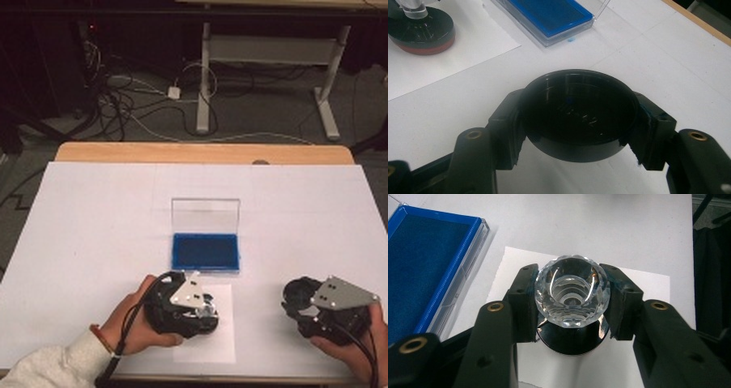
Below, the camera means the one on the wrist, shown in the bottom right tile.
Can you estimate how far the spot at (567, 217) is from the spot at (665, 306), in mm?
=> approximately 131 mm
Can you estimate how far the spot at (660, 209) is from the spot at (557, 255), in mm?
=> approximately 113 mm
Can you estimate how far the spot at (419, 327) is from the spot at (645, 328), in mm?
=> approximately 145 mm
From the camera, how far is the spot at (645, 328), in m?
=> approximately 0.073 m
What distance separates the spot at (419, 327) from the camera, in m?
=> approximately 0.123 m
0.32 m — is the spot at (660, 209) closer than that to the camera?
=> yes
